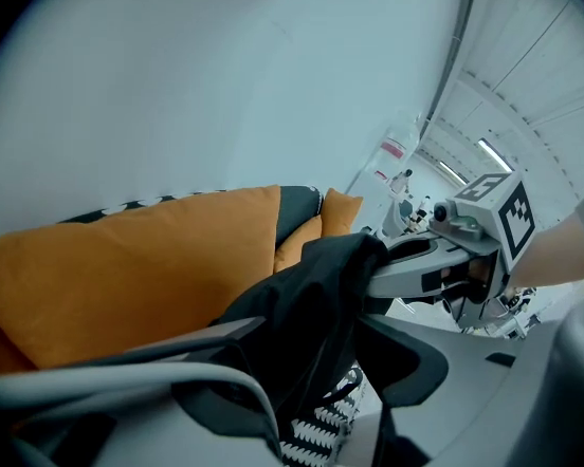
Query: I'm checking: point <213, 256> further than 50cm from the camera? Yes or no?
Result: No.
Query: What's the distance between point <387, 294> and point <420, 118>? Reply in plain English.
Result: Around 432.0cm, point to point.
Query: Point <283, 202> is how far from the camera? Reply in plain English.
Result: Looks like 55.7cm.
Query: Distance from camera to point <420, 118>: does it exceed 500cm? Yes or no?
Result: No.
